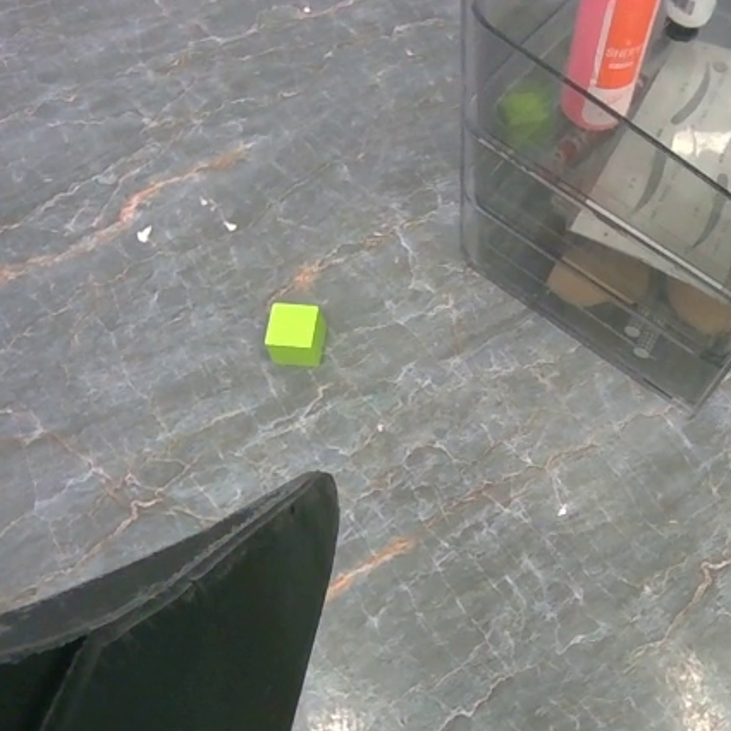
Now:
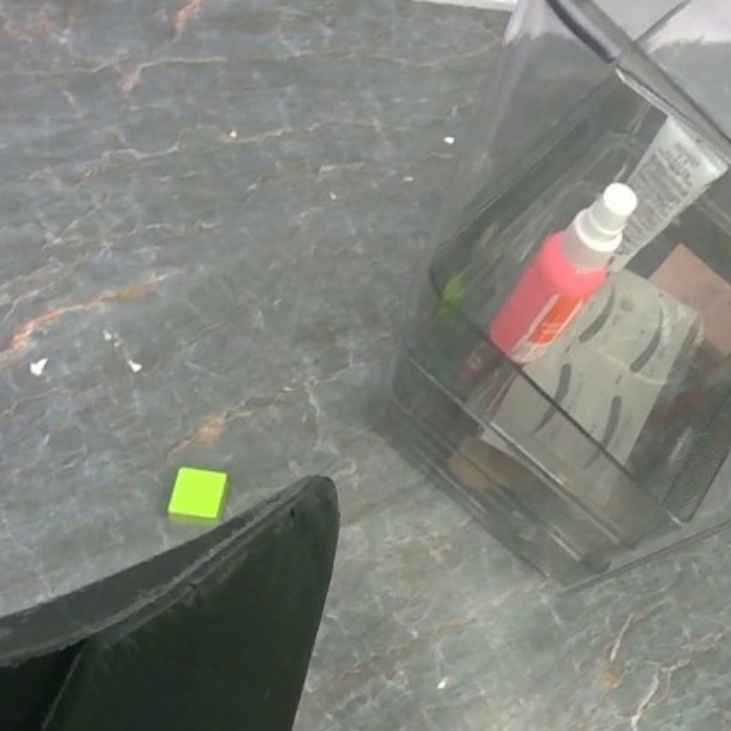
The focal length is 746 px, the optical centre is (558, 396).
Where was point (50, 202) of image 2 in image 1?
[145, 91]
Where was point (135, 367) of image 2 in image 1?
[230, 227]
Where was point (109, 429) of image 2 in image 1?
[211, 284]
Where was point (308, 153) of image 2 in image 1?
[381, 17]
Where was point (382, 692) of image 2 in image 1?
[498, 519]
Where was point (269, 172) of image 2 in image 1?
[344, 39]
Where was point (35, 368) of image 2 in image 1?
[141, 236]
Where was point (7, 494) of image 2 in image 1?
[125, 348]
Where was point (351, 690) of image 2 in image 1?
[466, 518]
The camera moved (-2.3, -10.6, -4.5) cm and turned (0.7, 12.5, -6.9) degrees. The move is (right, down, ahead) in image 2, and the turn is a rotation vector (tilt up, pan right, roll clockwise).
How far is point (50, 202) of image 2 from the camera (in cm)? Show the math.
Same point in image 1: (145, 91)
Lens distortion: small
With the camera's turn undone = (145, 91) rotated by (-0.7, -12.5, 6.9) degrees = (-48, -11)
Shift in y = -11 − 202 = -213 px
Pixels from centre = -11 − 396 = -407 px
Depth = (focal length × move down − pixels from centre × move ahead) / shift = (746 × (-10.6) − (-407) × (-4.5)) / (-213) = (-7907.6 − 1831.5) / (-213) = -9739.1 / (-213) = 45.7 cm
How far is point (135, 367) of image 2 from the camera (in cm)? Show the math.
Same point in image 1: (230, 227)
Lens distortion: small
With the camera's turn undone = (230, 227) rotated by (-0.7, -12.5, 6.9) degrees = (40, 162)
Shift in y = 162 − 367 = -205 px
Pixels from centre = 162 − 396 = -234 px
Depth = (focal length × move down − pixels from centre × move ahead) / shift = (746 × (-10.6) − (-234) × (-4.5)) / (-205) = (-7907.6 − 1053) / (-205) = -8960.6 / (-205) = 43.7 cm
